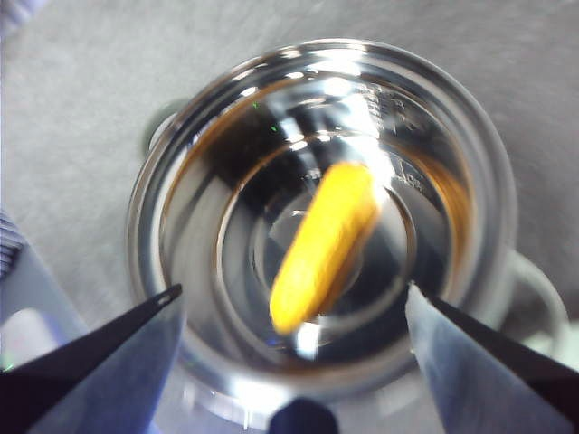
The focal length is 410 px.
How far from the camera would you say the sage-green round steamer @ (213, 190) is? Close to 329 mm.
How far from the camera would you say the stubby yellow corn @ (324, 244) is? Close to 279 mm.
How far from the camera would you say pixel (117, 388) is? Close to 95 mm.
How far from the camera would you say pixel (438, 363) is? Close to 116 mm.
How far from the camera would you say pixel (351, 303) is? Close to 316 mm.
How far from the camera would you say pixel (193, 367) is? Close to 238 mm.
